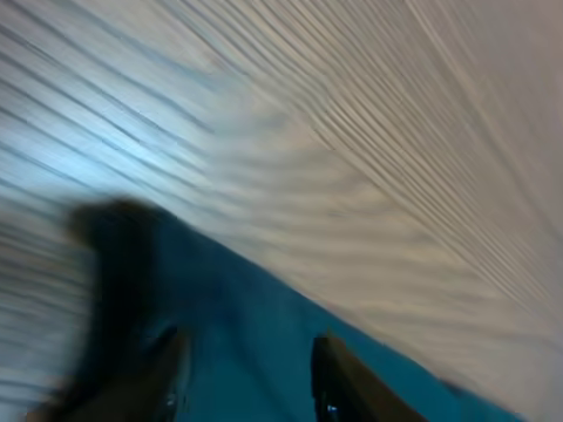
Prompt: my fingertips and the dark navy fabric shirt at pixel (230, 306), less than 7 inches apart? (yes/no)
Response: yes

